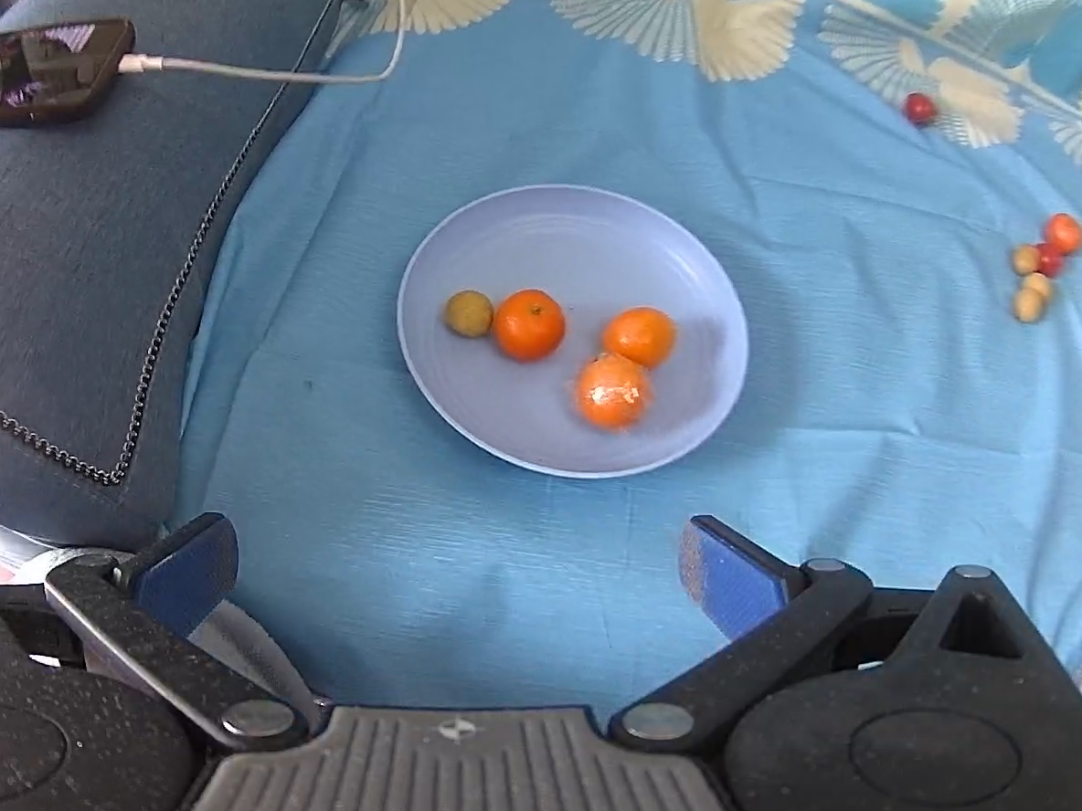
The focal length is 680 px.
[request] bigger irl: the pale blue plate seen at (699, 285) or the wrapped orange seen at (612, 392)?
[a] the wrapped orange
[b] the pale blue plate
[reply] [b] the pale blue plate
[request] Which direction, right or left, would a robot push the wrapped orange seen at (612, 392) to get it to the phone seen at (1, 81)?
[a] right
[b] left
[reply] [b] left
[request] When the phone seen at (1, 81) is moved to the pale blue plate seen at (699, 285), does it go right or left in the photo?
[a] right
[b] left
[reply] [a] right
[request] The small yellow-green fruit seen at (470, 314) is fixed in place; which horizontal direction should the phone seen at (1, 81) be shifted to reach it?
[a] right
[b] left
[reply] [a] right
[request] Up or down in the image: which way must the phone seen at (1, 81) move to reach the small yellow-green fruit seen at (470, 314)?
[a] up
[b] down
[reply] [b] down
[request] Moving the pale blue plate seen at (699, 285) so it sits at the phone seen at (1, 81): farther from the camera, or closer to the camera?
[a] farther
[b] closer
[reply] [b] closer
